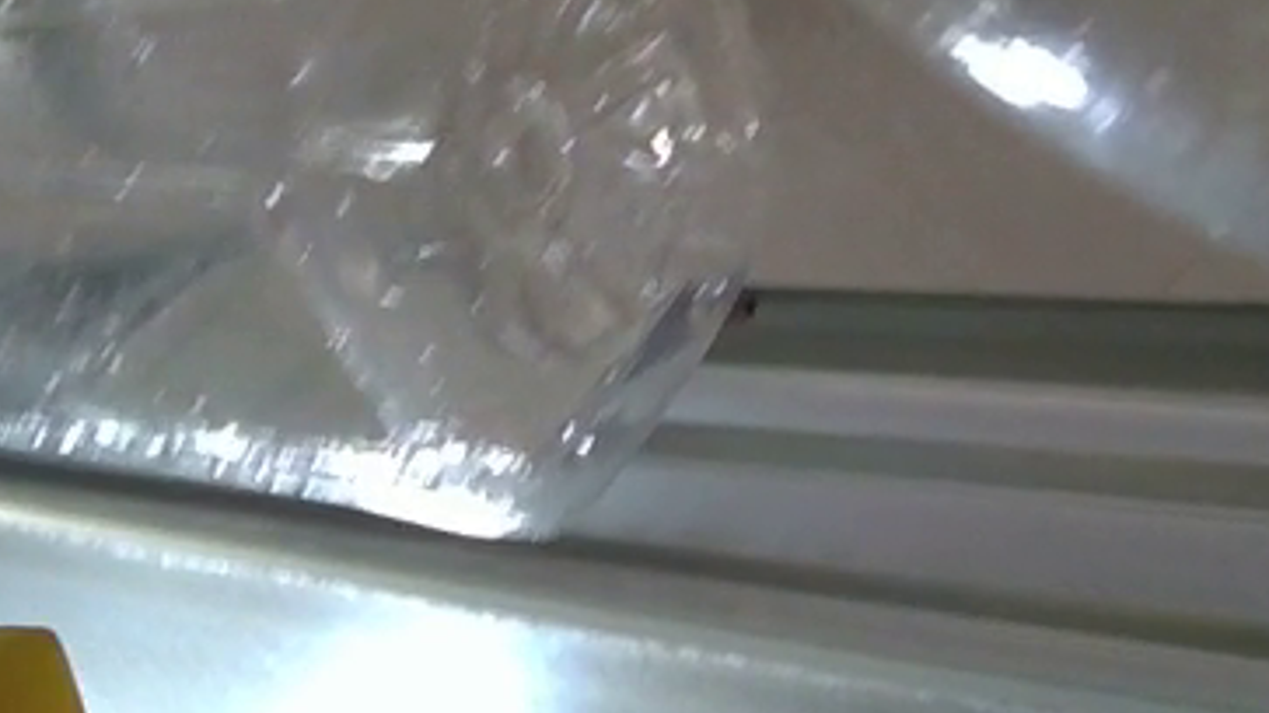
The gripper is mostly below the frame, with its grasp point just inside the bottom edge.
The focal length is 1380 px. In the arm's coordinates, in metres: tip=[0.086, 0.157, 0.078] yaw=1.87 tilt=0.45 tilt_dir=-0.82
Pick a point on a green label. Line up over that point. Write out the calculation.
Green label: at (232, 169)
Going straight down, the gripper lands at: (1028, 123)
Offset right in the picture ≈ -0.059 m
Offset up in the picture ≈ 0.011 m (as if seen from straight overhead; perspective puts the point's pixel below the landing spot)
Picture right, in the arm's axes = (cos(yaw), sin(yaw)) = (cos(1.87), sin(1.87)) = (-0.295, 0.956)
Picture up, in the arm's axes = (-sin(yaw), cos(yaw)) = (-0.956, -0.295)
Move = offset right × picture right + offset up × picture up = -0.059 × (-0.295, 0.956) + 0.011 × (-0.956, -0.295) = (0.007, -0.060) m
Goal = tip + move = (0.086, 0.157) + (0.007, -0.060) = (0.093, 0.097) m
Length of the move = √(0.007² + (-0.060)²) = 0.060 m
Lined up before moving (within 0.02 m)? 0.060 ≥ 0.02, so no
